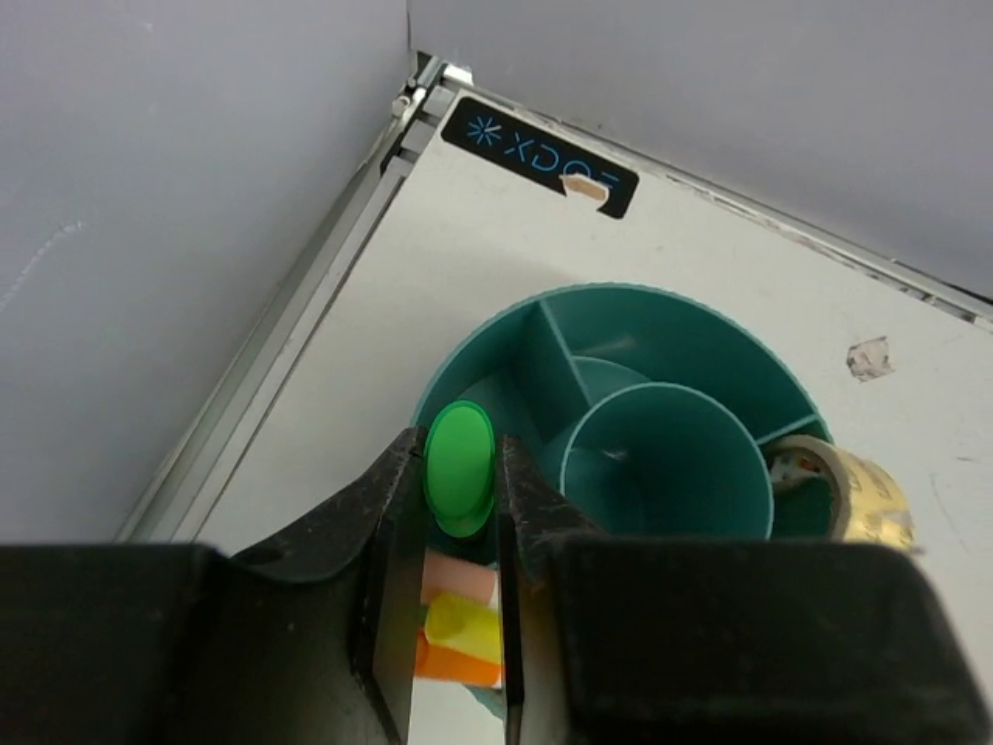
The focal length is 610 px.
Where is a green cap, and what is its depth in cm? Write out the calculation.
Position in the image: (460, 450)
Endpoints: (460, 401), (460, 537)
Size in pixels = 537 - 401 = 136 px
Physical size: about 3.0 cm
Distance = focal length * physical size / size in pixels = 610 * 3.0 / 136 = 13.5 cm
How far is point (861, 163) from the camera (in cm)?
32.2
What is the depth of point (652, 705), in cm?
2.9
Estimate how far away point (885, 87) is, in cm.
28.1
